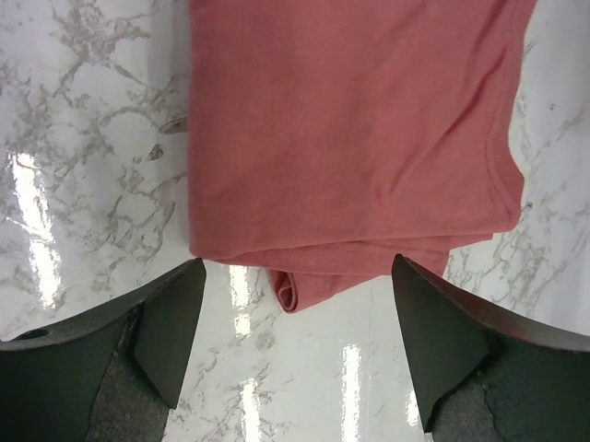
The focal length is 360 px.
**Pick the nearer of pixel 391,366 and pixel 174,32.**
pixel 174,32

**How far is pixel 481,421 from me, looking through this camera in m?**
0.077 m

**Compare the depth of pixel 8,296 and pixel 442,138; which is closer to the camera?**
pixel 8,296

**I need to know which of pixel 1,102 and pixel 265,350 is farther from the camera.**
pixel 265,350

**how far apart pixel 1,102 and pixel 8,296
(Unit: m)**
0.083 m

**dist pixel 481,421 to pixel 174,32 in m?**
0.182 m

**how far between pixel 391,366 and pixel 265,350
(Unit: m)**
0.110 m

